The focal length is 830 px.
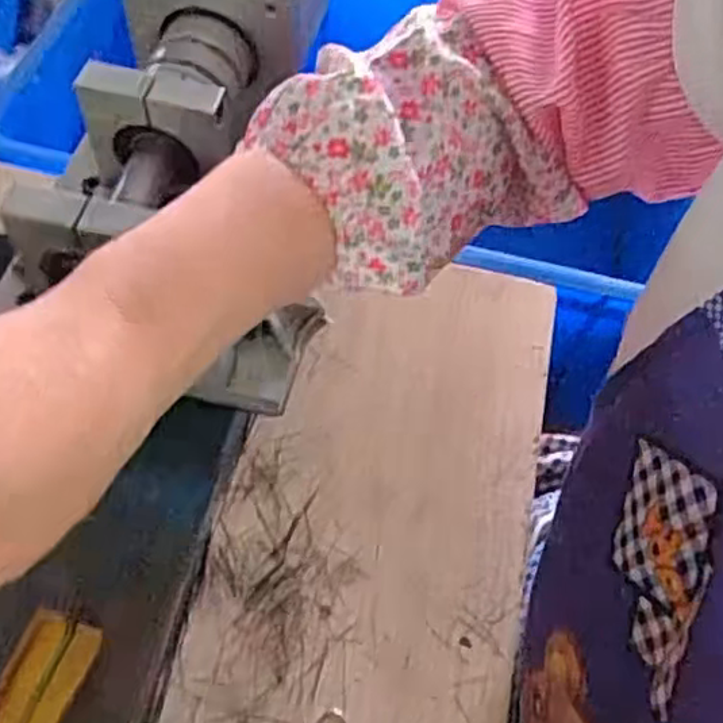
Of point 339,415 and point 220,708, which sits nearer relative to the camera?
point 220,708

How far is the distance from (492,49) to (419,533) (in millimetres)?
251

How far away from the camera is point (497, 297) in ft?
1.687

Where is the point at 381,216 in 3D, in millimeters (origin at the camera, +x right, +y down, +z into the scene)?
(7, -50, 279)

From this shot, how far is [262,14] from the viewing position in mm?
370

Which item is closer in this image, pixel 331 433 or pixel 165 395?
pixel 165 395

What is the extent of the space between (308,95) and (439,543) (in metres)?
0.253

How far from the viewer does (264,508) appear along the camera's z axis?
1.452 feet

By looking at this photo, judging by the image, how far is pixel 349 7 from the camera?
88.2cm

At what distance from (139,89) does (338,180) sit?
0.114m

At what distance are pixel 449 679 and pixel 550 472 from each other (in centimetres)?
14.8

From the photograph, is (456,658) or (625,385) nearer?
(625,385)

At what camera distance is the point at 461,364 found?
19.42 inches

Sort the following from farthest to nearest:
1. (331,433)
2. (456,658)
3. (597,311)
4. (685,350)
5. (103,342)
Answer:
1. (597,311)
2. (331,433)
3. (456,658)
4. (685,350)
5. (103,342)

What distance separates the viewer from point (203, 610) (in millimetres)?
417

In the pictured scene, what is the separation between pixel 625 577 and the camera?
10.86 inches

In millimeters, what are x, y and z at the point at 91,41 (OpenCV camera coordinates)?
(-239, -285, 723)

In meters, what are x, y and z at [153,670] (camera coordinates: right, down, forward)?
(-0.095, 0.141, 0.395)

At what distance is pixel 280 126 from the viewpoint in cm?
28.2

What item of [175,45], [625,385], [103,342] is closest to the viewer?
[103,342]

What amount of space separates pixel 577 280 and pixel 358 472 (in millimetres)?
267

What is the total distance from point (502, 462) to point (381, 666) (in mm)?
126

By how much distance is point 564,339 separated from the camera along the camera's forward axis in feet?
2.114
